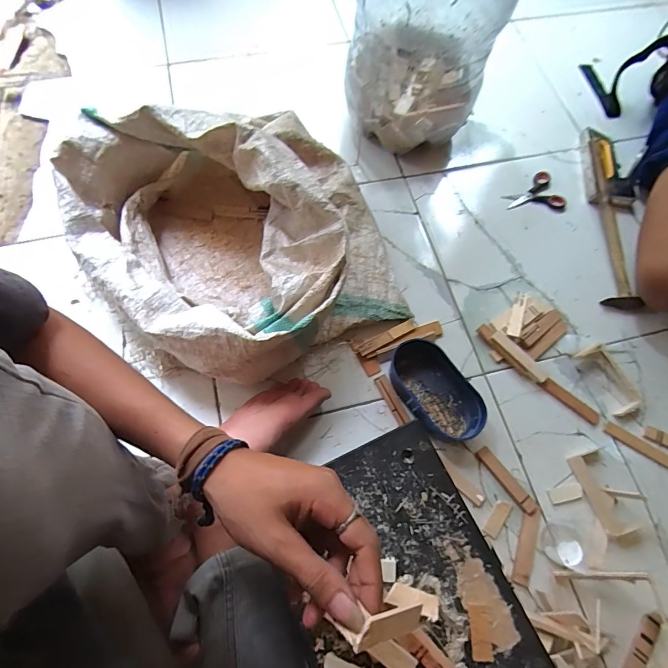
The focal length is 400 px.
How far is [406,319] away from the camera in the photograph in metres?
0.625

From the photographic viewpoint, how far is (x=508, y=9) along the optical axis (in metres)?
0.546

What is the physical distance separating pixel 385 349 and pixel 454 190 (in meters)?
0.349

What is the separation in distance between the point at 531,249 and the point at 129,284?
0.651m

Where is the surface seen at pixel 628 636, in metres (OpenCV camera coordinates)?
(0.357, 0.366, 0.483)

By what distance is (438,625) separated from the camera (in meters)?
0.373

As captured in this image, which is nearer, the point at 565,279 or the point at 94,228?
the point at 94,228

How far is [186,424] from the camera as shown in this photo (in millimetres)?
303

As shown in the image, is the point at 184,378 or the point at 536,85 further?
the point at 536,85

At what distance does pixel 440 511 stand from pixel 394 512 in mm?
47

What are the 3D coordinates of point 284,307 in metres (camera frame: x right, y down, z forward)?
(-0.063, -0.033, 0.509)

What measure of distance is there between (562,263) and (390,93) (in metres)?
0.414

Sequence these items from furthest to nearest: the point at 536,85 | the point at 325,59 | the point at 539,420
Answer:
the point at 325,59
the point at 536,85
the point at 539,420

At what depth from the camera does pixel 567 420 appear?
58.1 centimetres

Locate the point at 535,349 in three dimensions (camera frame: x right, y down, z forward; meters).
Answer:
(0.314, 0.024, 0.621)

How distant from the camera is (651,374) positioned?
0.620 m

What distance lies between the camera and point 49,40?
846mm

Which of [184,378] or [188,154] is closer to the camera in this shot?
[184,378]

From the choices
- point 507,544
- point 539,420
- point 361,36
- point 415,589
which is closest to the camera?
point 415,589

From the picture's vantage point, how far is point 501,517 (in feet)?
1.732

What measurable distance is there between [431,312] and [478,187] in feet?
0.908

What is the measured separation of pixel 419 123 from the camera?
27.21 inches

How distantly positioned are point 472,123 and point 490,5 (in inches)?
11.23
